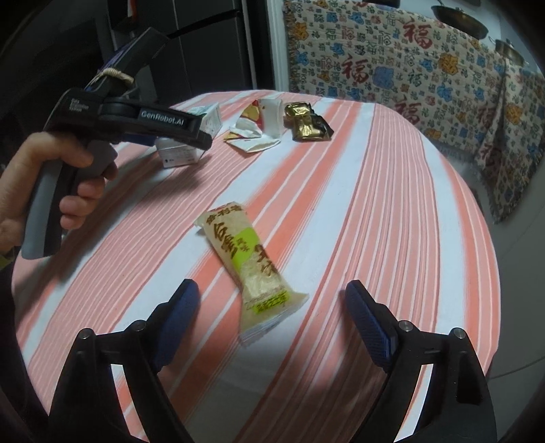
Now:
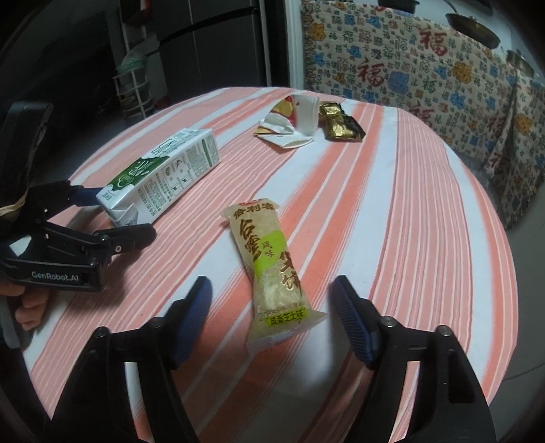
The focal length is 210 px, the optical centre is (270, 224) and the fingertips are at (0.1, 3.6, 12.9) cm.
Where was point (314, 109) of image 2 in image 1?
[278, 112]
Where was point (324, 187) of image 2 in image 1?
[283, 187]
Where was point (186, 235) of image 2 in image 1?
[154, 238]
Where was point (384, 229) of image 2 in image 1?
[340, 225]
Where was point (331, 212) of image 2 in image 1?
[288, 209]
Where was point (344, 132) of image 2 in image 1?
[310, 132]
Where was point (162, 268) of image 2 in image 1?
[133, 268]
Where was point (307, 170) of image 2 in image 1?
[269, 172]
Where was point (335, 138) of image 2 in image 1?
[302, 138]
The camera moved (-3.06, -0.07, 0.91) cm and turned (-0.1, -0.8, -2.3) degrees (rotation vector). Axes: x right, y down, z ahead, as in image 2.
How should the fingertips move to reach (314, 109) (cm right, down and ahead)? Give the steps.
In image 1: (278, 112)
Lens distortion: too large to triangulate
Depth by eye ≈ 20.4 cm
Right of the camera ≈ 4.9 cm
Down from the camera ≈ -12.7 cm
From the fingertips = (right, down, depth) - fingertips = (4.9, -12.7, 20.4) - (0.1, 3.6, 12.9) = (4.8, -16.3, 7.5) cm
Between the fingers? no
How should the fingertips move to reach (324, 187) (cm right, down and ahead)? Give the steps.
In image 1: (283, 187)
Lens distortion: small
With the camera's turn undone = (283, 187) rotated by (0.1, 0.8, 2.3) degrees = (287, 187)
Shift in x = 287 - 324 = -37 px
Pixels from centre = 287 - 270 = 17 px
Depth = (focal length * move right - pixels from centre * move ahead) / shift = (210 * (-3.06) - 17 * 0.91) / (-37) = (-642.6 - 15.47) / (-37) = -658.07 / (-37) = 17.8 cm
Right of the camera = (x - centre x) * depth / focal length = (324 - 270) * 17.8 / 210 = 4.6 cm
Down from the camera = (y - centre y) * depth / focal length = (187 - 224) * 17.8 / 210 = -3.1 cm
From the fingertips = (right, down, depth) - fingertips = (4.6, -3.1, 17.8) - (0.1, 3.6, 12.9) = (4.5, -6.7, 4.9) cm
Between the fingers? no
